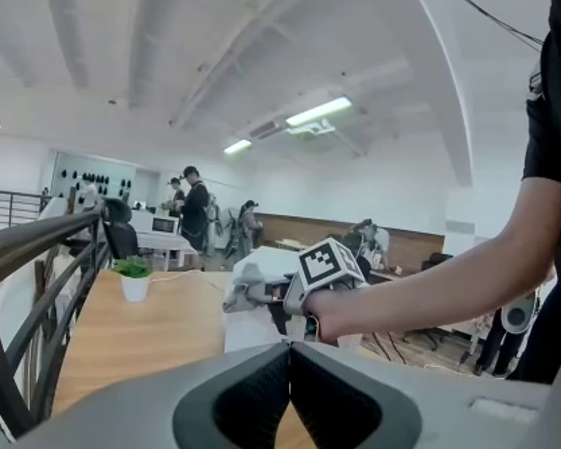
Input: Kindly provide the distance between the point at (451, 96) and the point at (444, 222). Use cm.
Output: 219.5 centimeters
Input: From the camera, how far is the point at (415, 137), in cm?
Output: 302.7 centimeters
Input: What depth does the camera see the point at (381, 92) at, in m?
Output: 2.522 meters
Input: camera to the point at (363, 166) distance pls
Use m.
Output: 3.705 meters
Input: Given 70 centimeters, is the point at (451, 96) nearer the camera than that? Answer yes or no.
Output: no
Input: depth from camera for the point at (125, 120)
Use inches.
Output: 176.7 inches
